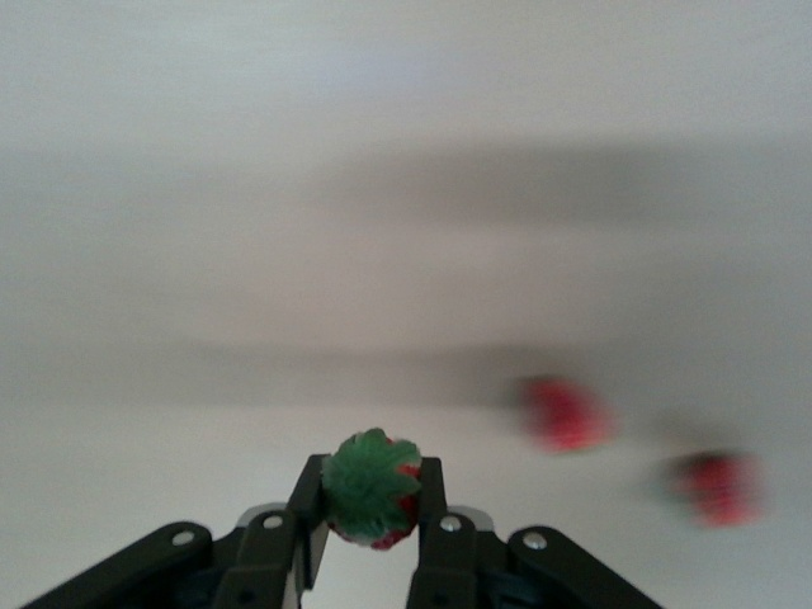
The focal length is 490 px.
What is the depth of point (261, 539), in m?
0.111
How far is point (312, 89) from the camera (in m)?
0.198
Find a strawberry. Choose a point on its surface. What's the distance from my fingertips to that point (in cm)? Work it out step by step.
Where the fingertips would meet: at (376, 485), depth ≈ 16.4 cm
Strawberry: at (371, 489), depth ≈ 13.4 cm
Ahead = object depth - fingertip depth = 13.4 - 16.4 = -3.0 cm
Right of the fingertips ≈ 0.0 cm
Down from the fingertips ≈ -1.0 cm
Distance = sqrt(ahead^2 + right^2 + down^2) = sqrt((-3.0)^2 + 0.0^2 + (-1.0)^2) = 3.2 cm
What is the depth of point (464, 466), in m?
0.267
